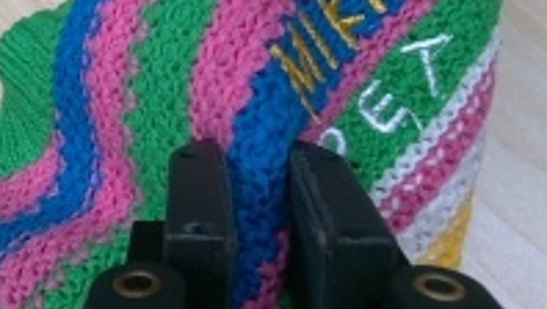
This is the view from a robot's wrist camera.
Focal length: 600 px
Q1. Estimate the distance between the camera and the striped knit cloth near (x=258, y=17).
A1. 0.106 m

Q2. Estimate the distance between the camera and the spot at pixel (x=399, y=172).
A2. 0.110 m

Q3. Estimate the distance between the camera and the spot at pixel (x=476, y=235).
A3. 0.177 m

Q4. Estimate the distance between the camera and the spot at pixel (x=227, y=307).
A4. 0.076 m

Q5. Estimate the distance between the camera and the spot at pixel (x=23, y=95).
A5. 0.150 m

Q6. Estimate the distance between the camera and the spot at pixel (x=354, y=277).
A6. 0.075 m

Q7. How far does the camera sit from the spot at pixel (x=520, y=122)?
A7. 0.186 m

